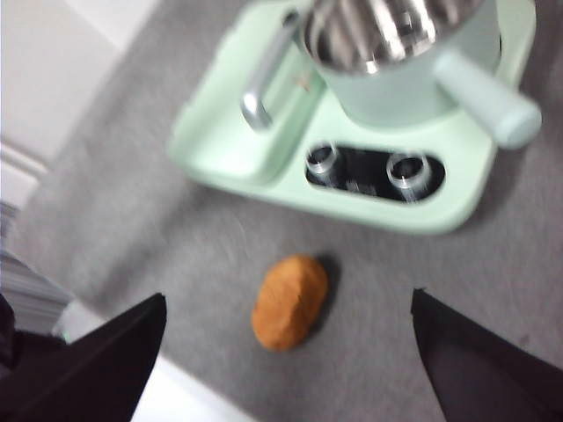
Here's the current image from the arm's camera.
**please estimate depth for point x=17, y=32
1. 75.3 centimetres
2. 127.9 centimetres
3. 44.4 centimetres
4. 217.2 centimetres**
2

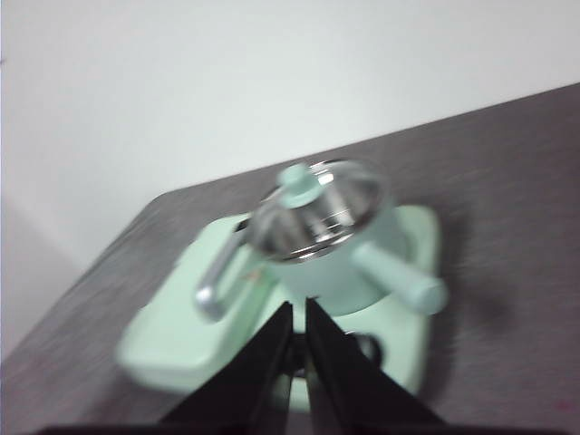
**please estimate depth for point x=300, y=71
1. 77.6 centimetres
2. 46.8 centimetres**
1

